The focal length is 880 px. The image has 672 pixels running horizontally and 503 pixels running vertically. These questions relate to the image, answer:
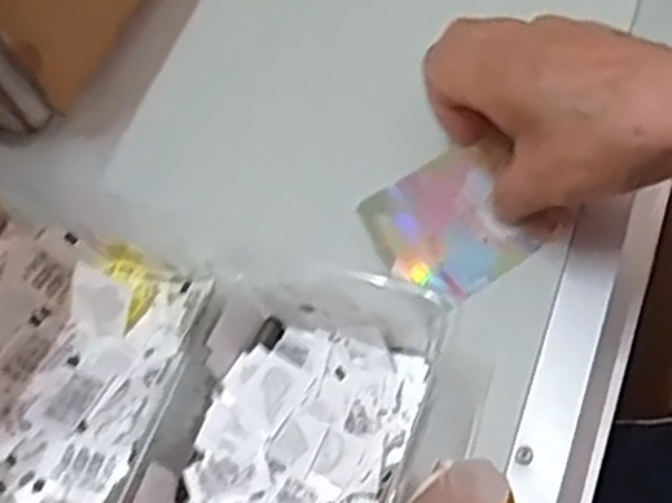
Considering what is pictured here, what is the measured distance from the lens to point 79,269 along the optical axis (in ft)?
1.296

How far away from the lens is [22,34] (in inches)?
15.85

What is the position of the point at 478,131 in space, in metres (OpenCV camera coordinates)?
(0.064, -0.054, 0.396)

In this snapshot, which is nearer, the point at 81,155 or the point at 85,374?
the point at 85,374

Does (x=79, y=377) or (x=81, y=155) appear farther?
(x=81, y=155)

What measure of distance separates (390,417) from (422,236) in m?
0.089

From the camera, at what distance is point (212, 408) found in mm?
375

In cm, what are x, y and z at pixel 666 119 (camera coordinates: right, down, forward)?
(12.3, -5.0, 31.9)

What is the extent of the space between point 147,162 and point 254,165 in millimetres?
65

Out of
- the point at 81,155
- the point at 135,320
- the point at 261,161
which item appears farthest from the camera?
the point at 261,161

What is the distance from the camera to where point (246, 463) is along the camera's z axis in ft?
1.188

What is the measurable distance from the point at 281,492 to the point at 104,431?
75mm

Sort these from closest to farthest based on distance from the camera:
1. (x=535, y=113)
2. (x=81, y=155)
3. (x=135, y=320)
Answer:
(x=535, y=113) → (x=135, y=320) → (x=81, y=155)

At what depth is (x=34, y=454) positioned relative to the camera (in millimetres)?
362

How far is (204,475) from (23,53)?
0.646 ft

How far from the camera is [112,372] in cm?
37.8

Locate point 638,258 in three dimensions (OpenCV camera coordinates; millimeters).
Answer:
(166, 3, 465)

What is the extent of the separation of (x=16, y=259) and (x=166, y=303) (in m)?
0.062

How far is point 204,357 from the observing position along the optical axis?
36.9 cm

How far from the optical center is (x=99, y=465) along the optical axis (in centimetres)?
35.4

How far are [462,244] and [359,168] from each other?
0.608 feet

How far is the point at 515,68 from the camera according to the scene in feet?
1.169
